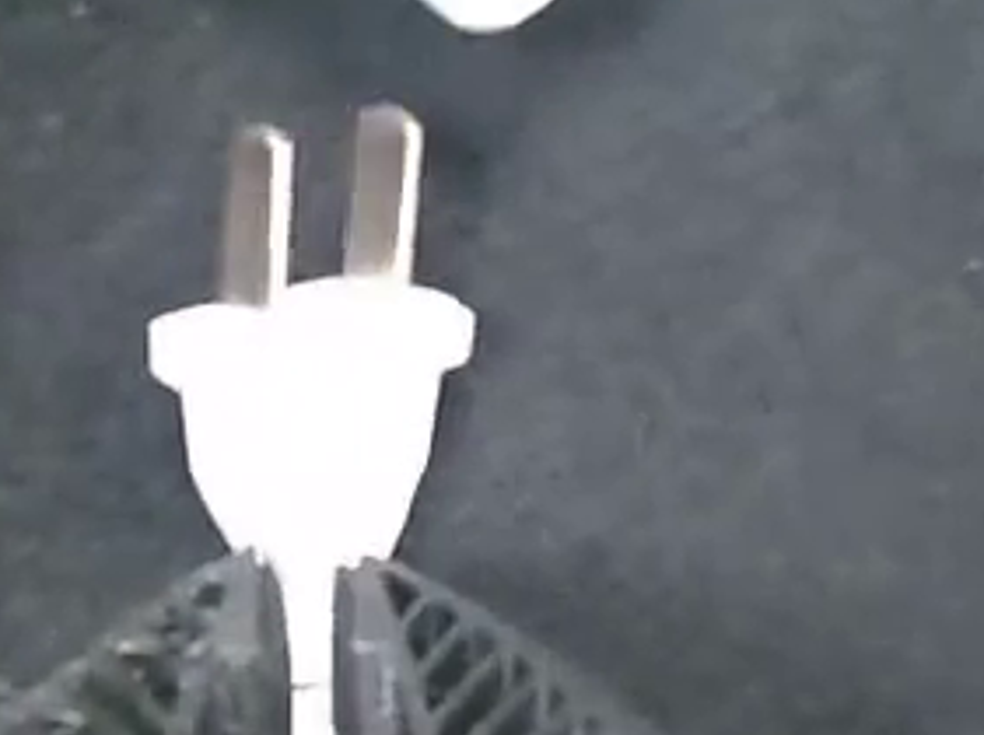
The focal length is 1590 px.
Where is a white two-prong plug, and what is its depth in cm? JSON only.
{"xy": [306, 383], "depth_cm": 11.4}
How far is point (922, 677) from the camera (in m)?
0.14
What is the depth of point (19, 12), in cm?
12.3
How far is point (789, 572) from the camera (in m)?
0.13
